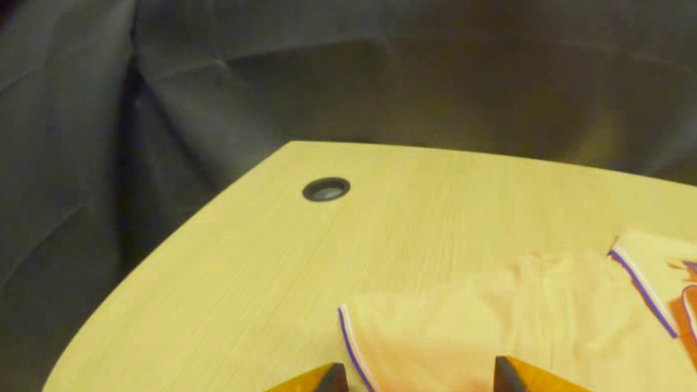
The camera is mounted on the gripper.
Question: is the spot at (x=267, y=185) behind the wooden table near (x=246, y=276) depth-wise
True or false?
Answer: true

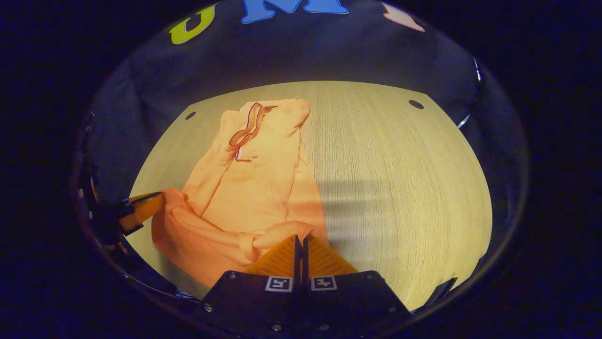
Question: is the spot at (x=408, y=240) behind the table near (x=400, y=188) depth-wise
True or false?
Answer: false

